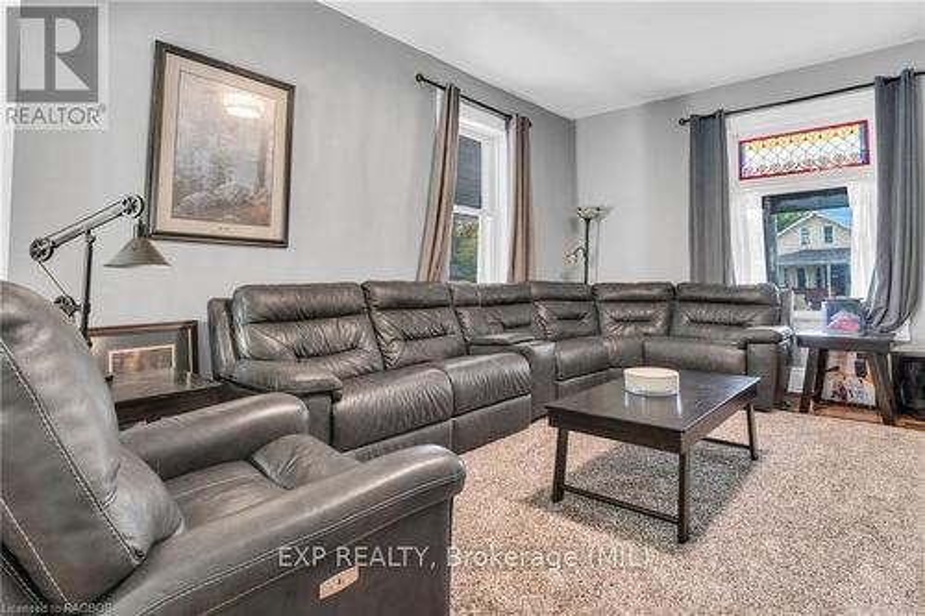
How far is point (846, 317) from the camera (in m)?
3.844
